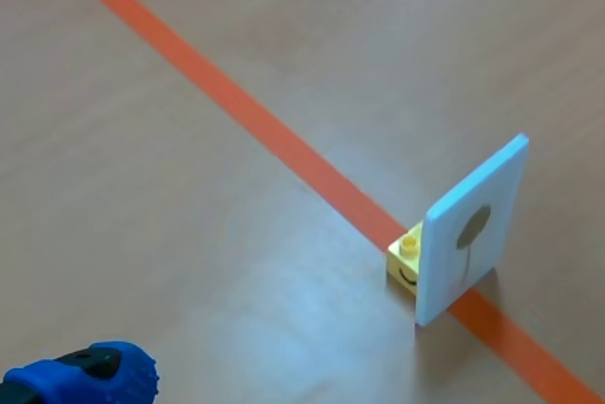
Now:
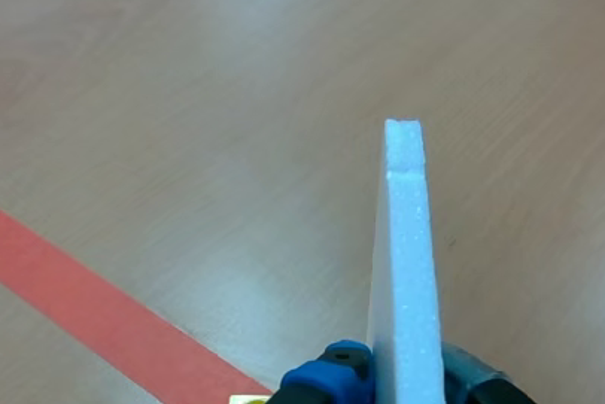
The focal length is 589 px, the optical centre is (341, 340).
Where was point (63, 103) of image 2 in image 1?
[315, 57]
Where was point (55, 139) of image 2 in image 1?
[312, 80]
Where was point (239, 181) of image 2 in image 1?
[417, 124]
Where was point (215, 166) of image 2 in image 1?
[404, 112]
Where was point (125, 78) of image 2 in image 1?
[353, 45]
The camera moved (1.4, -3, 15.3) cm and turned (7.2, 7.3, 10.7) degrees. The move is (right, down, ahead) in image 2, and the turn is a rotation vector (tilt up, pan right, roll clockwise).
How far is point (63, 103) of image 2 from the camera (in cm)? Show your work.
Same point in image 1: (315, 57)
Lens distortion: small
With the camera's turn undone = (315, 57) rotated by (-7.2, -7.3, -10.7) degrees = (198, 155)
Shift in x = 198 - 63 = 135 px
Pixels from centre = 198 - 341 = -143 px
Depth = (focal length * move right - pixels from centre * move ahead) / shift = (589 * 1.4 - (-143) * 15.3) / 135 = (824.6 - (-2187.9)) / 135 = 3012.5 / 135 = 22.3 cm
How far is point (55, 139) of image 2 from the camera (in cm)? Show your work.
Same point in image 1: (312, 80)
Lens distortion: small
With the camera's turn undone = (312, 80) rotated by (-7.2, -7.3, -10.7) degrees = (199, 176)
Shift in x = 199 - 55 = 144 px
Pixels from centre = 199 - 341 = -142 px
Depth = (focal length * move right - pixels from centre * move ahead) / shift = (589 * 1.4 - (-142) * 15.3) / 144 = (824.6 - (-2172.6)) / 144 = 2997.2 / 144 = 20.8 cm
